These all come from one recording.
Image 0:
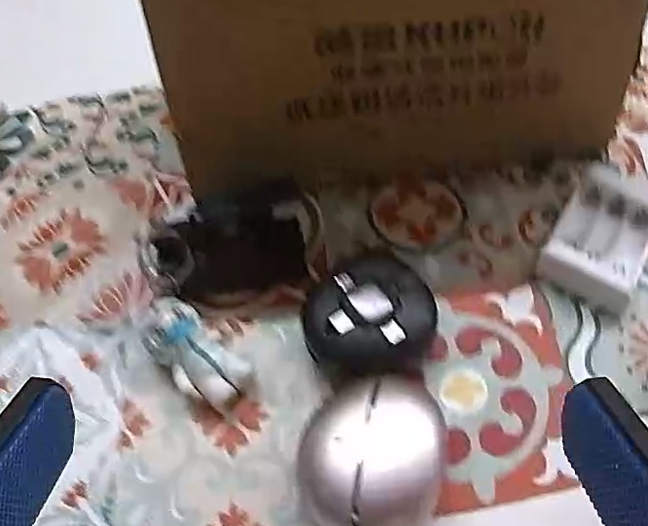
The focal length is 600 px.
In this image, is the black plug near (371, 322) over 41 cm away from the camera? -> No.
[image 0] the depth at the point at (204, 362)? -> About 22.7 cm.
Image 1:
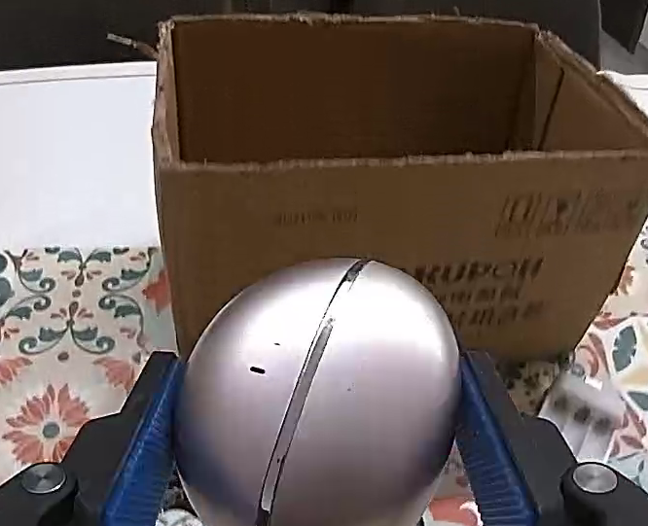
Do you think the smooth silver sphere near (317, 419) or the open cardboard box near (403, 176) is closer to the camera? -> The smooth silver sphere.
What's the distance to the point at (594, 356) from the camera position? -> About 34.6 cm.
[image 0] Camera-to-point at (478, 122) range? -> About 27.8 cm.
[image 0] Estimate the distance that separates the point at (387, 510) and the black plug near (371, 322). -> About 7.3 cm.
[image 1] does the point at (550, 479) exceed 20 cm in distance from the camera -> No.
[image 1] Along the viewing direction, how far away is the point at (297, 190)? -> About 21.4 cm.
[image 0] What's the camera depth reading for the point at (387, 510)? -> About 17.7 cm.
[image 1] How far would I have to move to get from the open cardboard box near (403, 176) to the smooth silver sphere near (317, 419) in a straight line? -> About 14.2 cm.
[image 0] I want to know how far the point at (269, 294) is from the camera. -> About 26.8 cm.
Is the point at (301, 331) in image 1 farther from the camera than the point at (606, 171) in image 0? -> No.
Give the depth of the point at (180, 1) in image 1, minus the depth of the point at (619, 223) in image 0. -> 35.0 cm.
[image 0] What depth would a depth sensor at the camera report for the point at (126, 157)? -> About 33.6 cm.
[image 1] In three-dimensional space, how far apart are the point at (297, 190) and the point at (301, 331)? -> About 11.9 cm.
